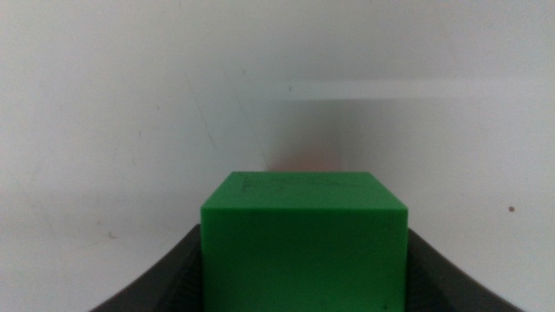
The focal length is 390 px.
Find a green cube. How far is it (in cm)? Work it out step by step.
Location: (303, 230)
Edges: (201, 242), (407, 242)
Span in the image = 407 - 201 = 206 px
Actual span: about 5.3 cm
Distance = focal length * actual span / span in the image = 390 * 5.3 / 206 = 10.0 cm
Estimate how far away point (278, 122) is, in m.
0.23
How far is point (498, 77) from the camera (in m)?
0.23
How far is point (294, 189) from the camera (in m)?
0.13
